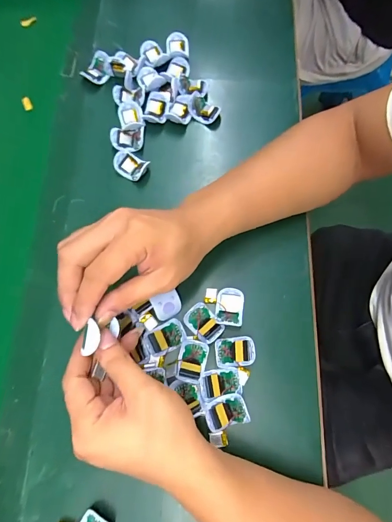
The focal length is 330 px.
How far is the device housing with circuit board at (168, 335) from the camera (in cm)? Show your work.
Edge pixels: (146, 349), (183, 328)
Real size ≈ 4.6 cm
Size in pixels = √((183 - 146)² + (349 - 328)²) = 43 px
Depth = focal length × real size / size in pixels = 330 × 4.6 / 43 = 35.3 cm
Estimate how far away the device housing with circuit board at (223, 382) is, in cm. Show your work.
Edge pixels: (199, 385), (241, 385)
Real size ≈ 4.4 cm
Size in pixels = 241 - 199 = 42 px
Depth = focal length × real size / size in pixels = 330 × 4.4 / 42 = 34.6 cm
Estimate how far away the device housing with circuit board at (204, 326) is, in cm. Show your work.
Edge pixels: (190, 309), (216, 339)
Real size ≈ 4.4 cm
Size in pixels = √((216 - 190)² + (339 - 309)²) = 40 px
Depth = focal length × real size / size in pixels = 330 × 4.4 / 40 = 36.3 cm
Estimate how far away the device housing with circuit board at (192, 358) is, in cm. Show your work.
Edge pixels: (196, 340), (187, 381)
Real size ≈ 4.4 cm
Size in pixels = √((196 - 187)² + (381 - 340)²) = 42 px
Depth = focal length × real size / size in pixels = 330 × 4.4 / 42 = 34.6 cm
